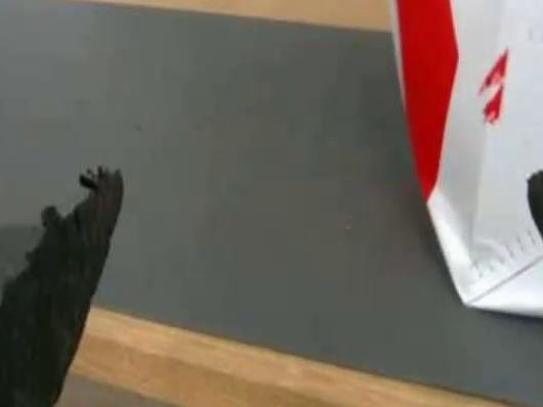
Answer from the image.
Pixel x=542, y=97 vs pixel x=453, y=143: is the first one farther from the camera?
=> nope
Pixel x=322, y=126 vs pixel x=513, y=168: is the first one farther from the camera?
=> yep
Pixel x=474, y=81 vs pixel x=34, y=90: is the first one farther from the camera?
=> nope
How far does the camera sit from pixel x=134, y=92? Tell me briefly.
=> About 41.4 cm.
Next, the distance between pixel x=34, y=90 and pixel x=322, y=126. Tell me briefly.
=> Close to 23.4 cm.
